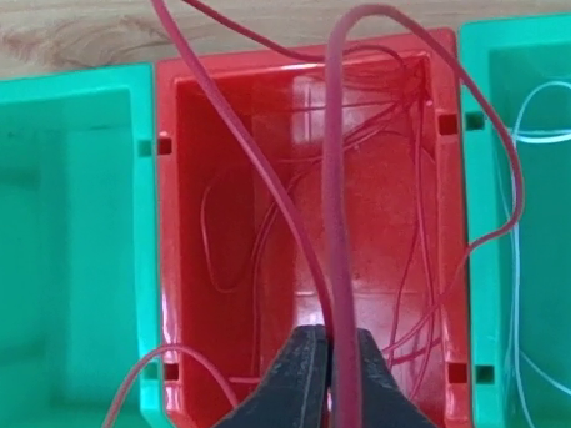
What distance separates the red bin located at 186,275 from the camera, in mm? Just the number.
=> 322
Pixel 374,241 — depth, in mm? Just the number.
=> 370
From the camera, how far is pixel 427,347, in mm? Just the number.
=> 354
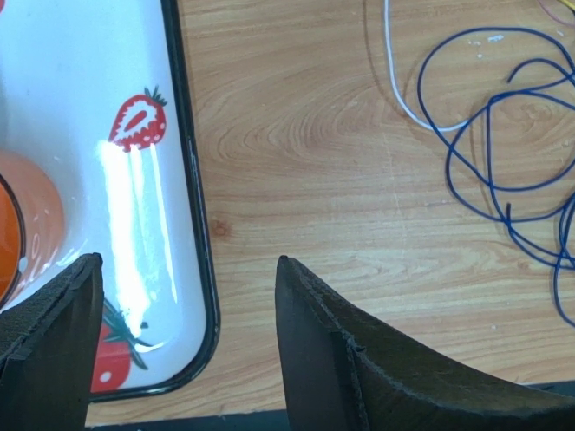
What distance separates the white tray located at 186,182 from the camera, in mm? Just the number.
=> 321
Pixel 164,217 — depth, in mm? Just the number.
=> 327
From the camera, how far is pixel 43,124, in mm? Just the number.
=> 312
